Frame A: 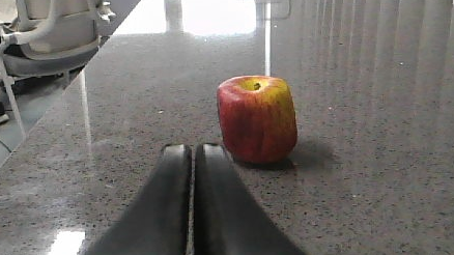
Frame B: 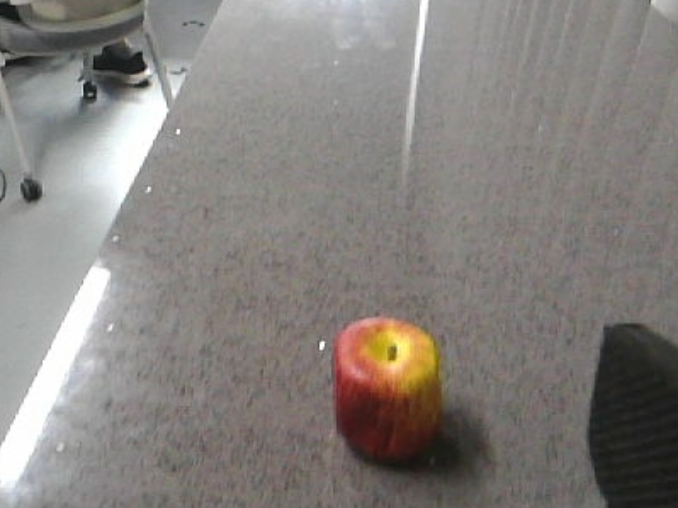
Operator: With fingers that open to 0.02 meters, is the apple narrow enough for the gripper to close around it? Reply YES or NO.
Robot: NO
